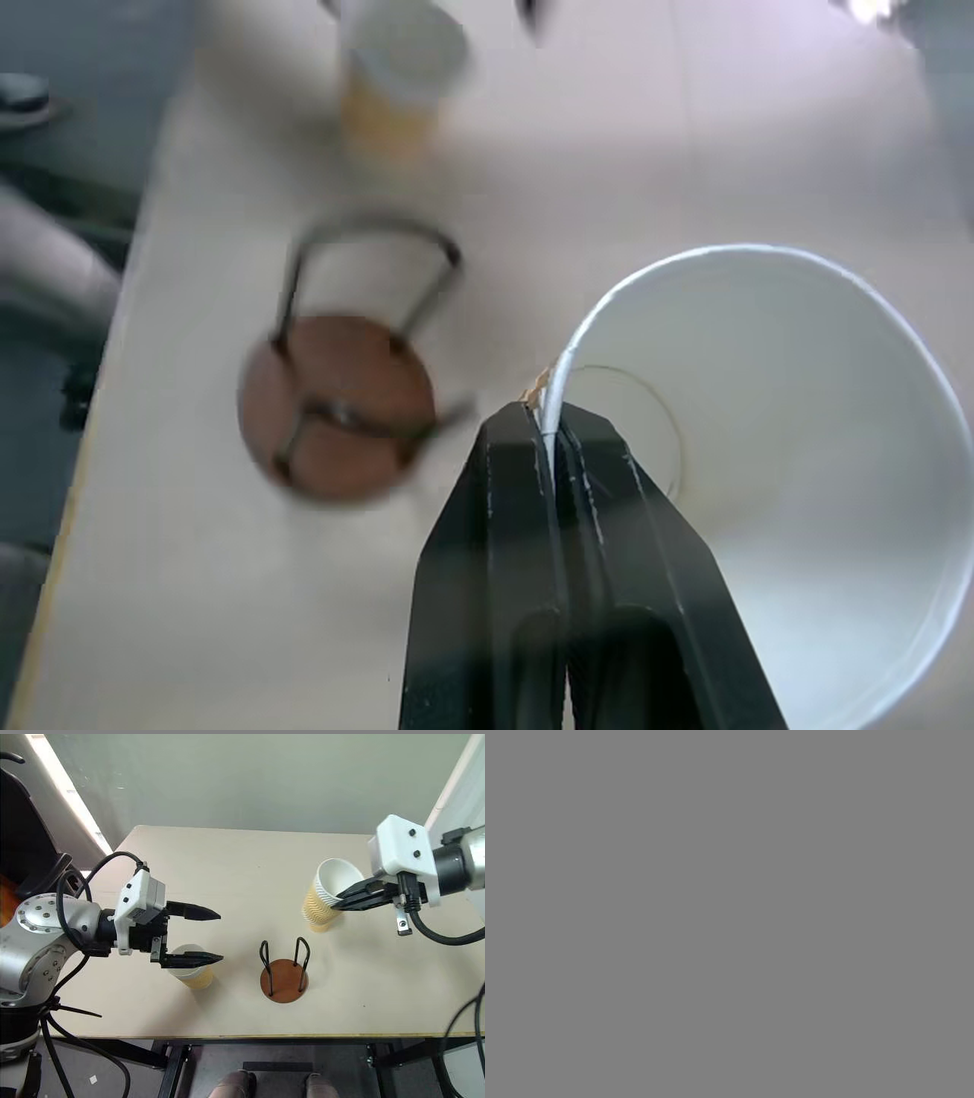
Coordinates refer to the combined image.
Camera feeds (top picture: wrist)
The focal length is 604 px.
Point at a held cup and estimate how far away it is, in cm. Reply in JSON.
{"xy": [759, 486], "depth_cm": 13.5}
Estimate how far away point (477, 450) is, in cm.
7.8
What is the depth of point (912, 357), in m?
0.095
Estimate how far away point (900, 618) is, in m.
0.094
